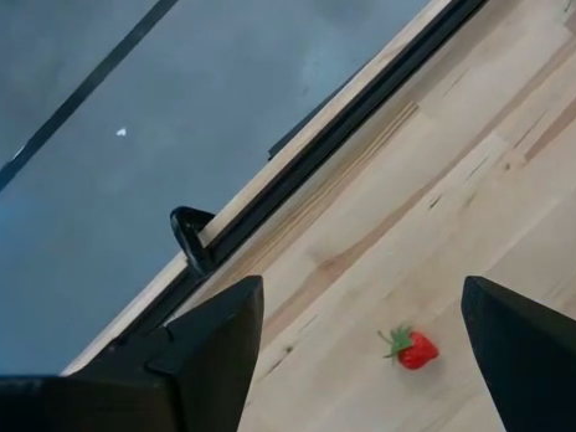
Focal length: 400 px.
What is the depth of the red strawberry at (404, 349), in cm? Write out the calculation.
Physical size ≈ 3.0 cm
Edges: (399, 361), (415, 330)
Apparent size = √((415 - 399)² + (361 - 330)²) = 35 px
Distance = focal length · physical size / apparent size = 400 · 3.0 / 35 = 34.3 cm
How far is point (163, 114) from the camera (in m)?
1.490
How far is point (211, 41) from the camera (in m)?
1.483
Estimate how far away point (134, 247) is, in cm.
144.6
